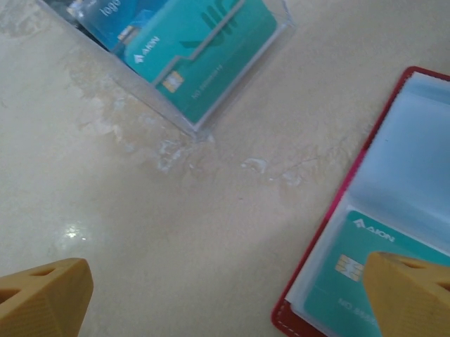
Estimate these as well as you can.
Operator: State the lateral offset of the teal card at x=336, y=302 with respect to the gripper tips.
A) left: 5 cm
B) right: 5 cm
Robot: B
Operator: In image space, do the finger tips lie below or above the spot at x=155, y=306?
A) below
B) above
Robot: B
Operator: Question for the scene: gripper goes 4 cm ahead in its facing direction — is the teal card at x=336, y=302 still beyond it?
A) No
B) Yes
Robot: A
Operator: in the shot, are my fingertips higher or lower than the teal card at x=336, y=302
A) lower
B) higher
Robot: B
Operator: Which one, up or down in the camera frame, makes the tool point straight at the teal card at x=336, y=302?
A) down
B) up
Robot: A
